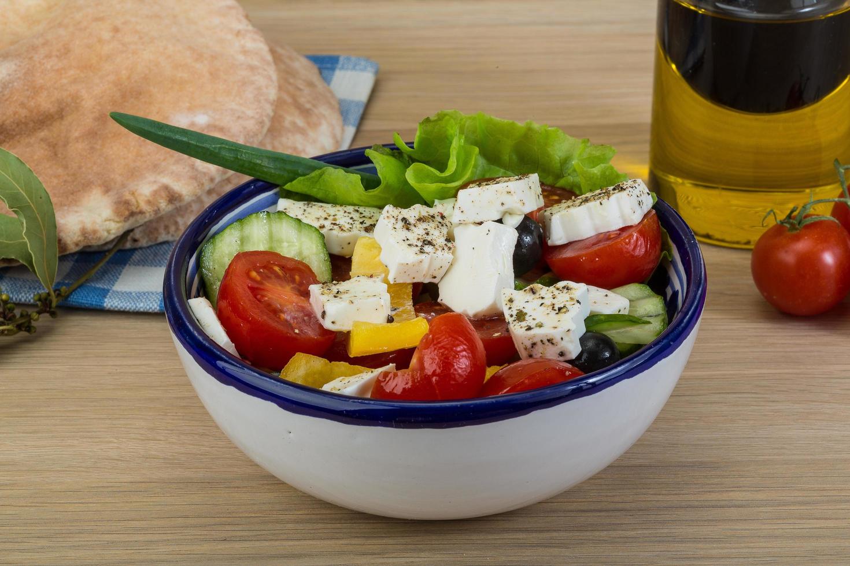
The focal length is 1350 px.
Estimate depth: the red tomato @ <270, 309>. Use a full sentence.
Looking through the camera, the red tomato @ <270, 309> is about 40.3cm away.

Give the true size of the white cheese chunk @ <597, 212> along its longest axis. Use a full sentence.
The longest measurement of the white cheese chunk @ <597, 212> is around 3.5cm.

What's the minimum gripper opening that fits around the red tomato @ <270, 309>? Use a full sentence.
The red tomato @ <270, 309> has a width of 3.4cm.

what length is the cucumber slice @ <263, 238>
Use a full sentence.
In real life, the cucumber slice @ <263, 238> is about 4.0cm long.

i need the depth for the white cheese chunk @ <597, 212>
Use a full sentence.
From the viewpoint of this photo, the white cheese chunk @ <597, 212> is 42.2cm away.

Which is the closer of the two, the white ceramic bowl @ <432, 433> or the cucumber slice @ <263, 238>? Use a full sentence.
Comparing how far the white ceramic bowl @ <432, 433> and the cucumber slice @ <263, 238> are from the camera, the nearer is the white ceramic bowl.

